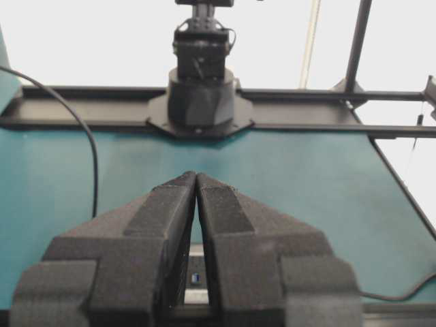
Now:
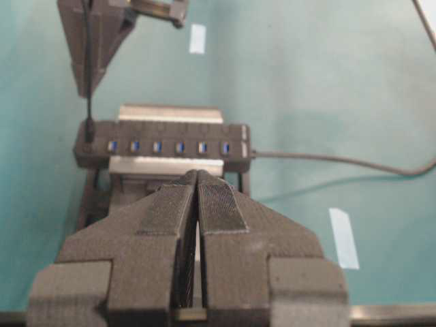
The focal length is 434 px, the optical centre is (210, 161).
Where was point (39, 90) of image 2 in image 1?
[45, 236]
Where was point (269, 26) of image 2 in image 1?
[253, 175]
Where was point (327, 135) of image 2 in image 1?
hidden
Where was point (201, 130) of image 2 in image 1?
[194, 262]
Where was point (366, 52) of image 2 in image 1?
[341, 194]
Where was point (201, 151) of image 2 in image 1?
[194, 281]
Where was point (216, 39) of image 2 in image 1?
hidden
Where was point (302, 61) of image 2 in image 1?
[284, 203]
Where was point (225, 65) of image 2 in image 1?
hidden
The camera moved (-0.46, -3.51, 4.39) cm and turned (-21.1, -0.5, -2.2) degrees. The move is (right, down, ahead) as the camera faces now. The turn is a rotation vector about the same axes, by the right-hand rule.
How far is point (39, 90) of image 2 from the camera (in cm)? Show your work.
Match in image 1: (45, 236)
Lens distortion: small
With the camera's turn undone = (45, 236) rotated by (21.1, 0.5, 2.2) degrees = (48, 68)
Shift in y = 68 - 90 = -22 px
Pixels from centre = 68 - 161 = -93 px
Depth = (focal length · move down - pixels from centre · move ahead) / shift = (434 · (-3.51) - (-93) · 4.39) / (-22) = (-1523.34 - (-408.27)) / (-22) = -1115.07 / (-22) = 50.7 cm
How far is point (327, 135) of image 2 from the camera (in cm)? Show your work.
Match in image 1: hidden, so can't triangulate
Depth by eye ≈ 49.3 cm
